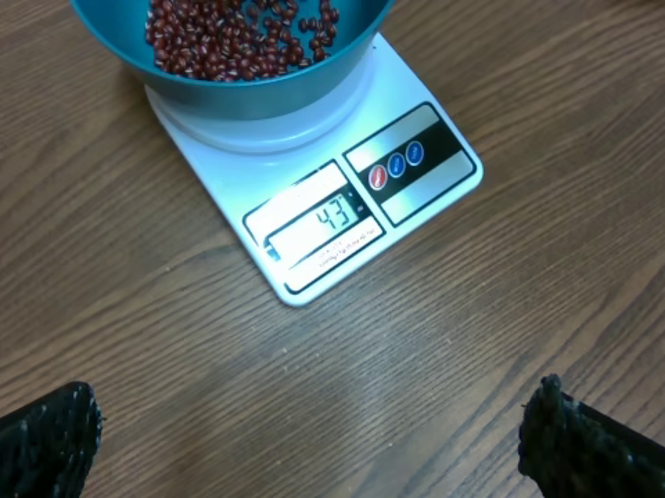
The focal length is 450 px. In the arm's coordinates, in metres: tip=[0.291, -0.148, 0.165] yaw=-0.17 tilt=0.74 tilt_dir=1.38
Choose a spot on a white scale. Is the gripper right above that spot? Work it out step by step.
White scale: at (327, 177)
Going straight down, the gripper lands at: (311, 390)
Error right in the image ≈ 0.009 m
Error up in the image ≈ 0.123 m
Image right, in the arm's axes = (cos(yaw), sin(yaw)) = (cos(-0.17), sin(-0.17)) = (0.986, -0.169)
Image up, in the arm's axes = (-sin(yaw), cos(yaw)) = (0.169, 0.986)
Move = error right · image right + error up · image up = 0.009 · (0.986, -0.169) + 0.123 · (0.169, 0.986) = (0.030, 0.120) m
Goal = tip + move = (0.291, -0.148) + (0.030, 0.120) = (0.321, -0.028) m
Distance to move = √(0.030² + 0.120²) = 0.124 m
Lined up (within 0.02 m)? 0.124 ≥ 0.02, so no
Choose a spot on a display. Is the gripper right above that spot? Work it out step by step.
Display: at (324, 222)
Going straight down, the gripper lands at: (311, 390)
Error right in the image ≈ 0.007 m
Error up in the image ≈ 0.097 m
Image right, in the arm's axes = (cos(yaw), sin(yaw)) = (cos(-0.17), sin(-0.17)) = (0.986, -0.169)
Image up, in the arm's axes = (-sin(yaw), cos(yaw)) = (0.169, 0.986)
Move = error right · image right + error up · image up = 0.007 · (0.986, -0.169) + 0.097 · (0.169, 0.986) = (0.023, 0.094) m
Goal = tip + move = (0.291, -0.148) + (0.023, 0.094) = (0.314, -0.054) m
Distance to move = √(0.023² + 0.094²) = 0.097 m
Lined up (within 0.02 m)? 0.097 ≥ 0.02, so no
